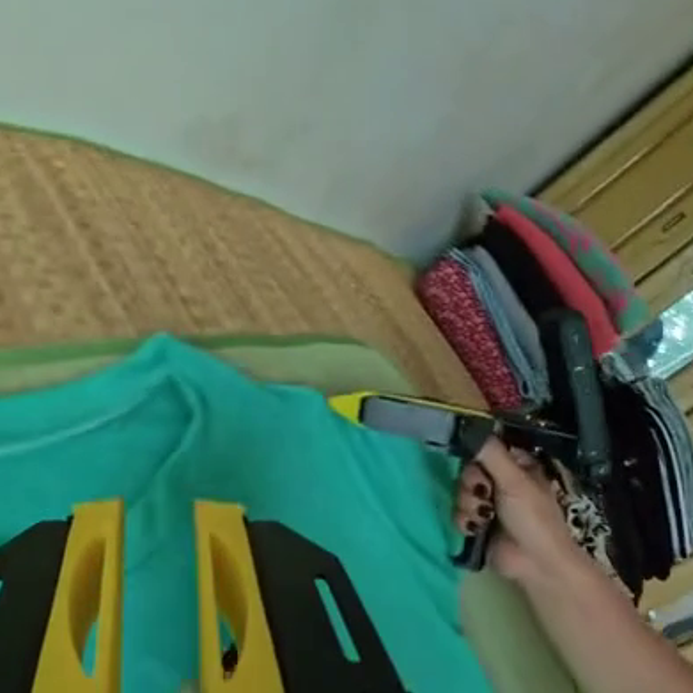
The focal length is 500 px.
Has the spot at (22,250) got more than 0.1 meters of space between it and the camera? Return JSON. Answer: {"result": true}
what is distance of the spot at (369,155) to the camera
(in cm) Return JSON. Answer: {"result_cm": 92}
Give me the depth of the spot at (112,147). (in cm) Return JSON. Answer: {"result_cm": 55}
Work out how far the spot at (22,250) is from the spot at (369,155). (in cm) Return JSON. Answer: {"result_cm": 71}
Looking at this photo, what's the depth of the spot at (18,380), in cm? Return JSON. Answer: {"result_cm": 24}
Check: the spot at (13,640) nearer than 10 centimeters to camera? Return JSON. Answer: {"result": true}
